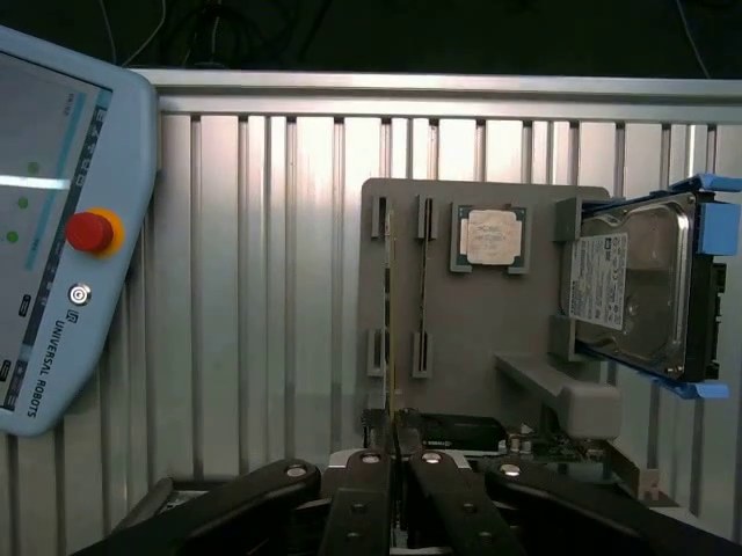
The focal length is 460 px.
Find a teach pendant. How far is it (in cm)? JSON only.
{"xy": [58, 233], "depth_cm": 34.8}
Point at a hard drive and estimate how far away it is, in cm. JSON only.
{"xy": [632, 289], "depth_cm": 27.7}
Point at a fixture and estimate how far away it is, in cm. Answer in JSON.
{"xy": [475, 335], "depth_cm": 38.2}
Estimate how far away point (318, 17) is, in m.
1.171
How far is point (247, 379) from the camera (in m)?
0.388
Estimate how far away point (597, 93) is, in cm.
38.3
